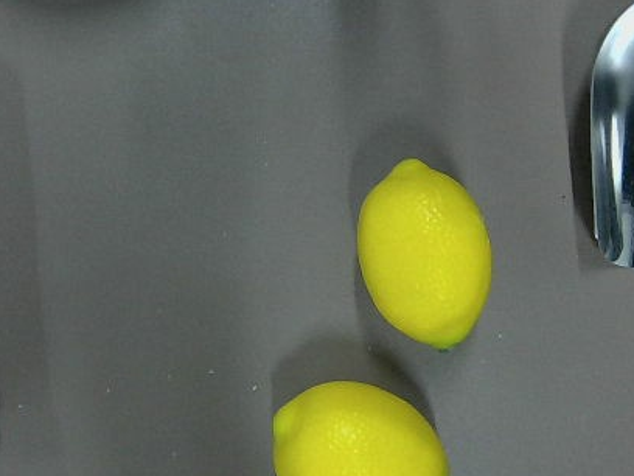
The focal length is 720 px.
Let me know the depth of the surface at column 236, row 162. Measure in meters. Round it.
About 0.39 m.
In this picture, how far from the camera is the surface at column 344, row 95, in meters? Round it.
Around 0.39 m.
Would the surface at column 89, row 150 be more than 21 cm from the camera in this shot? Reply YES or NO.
YES
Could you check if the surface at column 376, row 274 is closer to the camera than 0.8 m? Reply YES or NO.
YES
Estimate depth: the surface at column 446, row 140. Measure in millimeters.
That's 391 mm.
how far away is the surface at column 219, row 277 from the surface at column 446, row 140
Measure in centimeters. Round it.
About 14 cm, straight-line.
